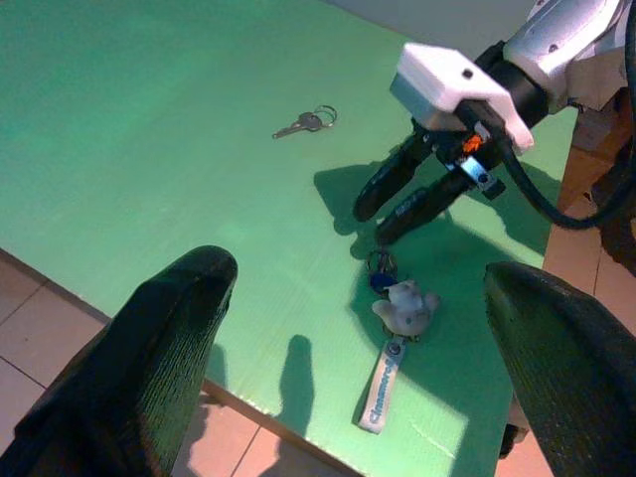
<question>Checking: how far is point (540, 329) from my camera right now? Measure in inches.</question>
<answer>approximately 3.1 inches</answer>
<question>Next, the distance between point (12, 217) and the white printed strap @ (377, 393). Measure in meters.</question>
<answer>approximately 0.277 meters</answer>
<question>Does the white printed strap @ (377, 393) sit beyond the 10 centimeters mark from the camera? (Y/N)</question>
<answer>Y</answer>
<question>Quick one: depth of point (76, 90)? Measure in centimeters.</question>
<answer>approximately 35.8 centimeters</answer>
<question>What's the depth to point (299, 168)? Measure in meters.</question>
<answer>approximately 0.346 meters</answer>
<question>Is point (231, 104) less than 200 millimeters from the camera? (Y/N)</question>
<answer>N</answer>
